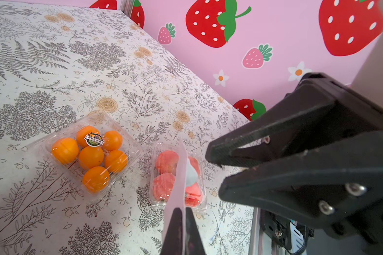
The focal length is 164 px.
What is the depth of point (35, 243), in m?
0.17
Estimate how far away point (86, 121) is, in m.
0.29
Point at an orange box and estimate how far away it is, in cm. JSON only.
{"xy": [90, 156], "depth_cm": 22.7}
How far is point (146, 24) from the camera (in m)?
0.70
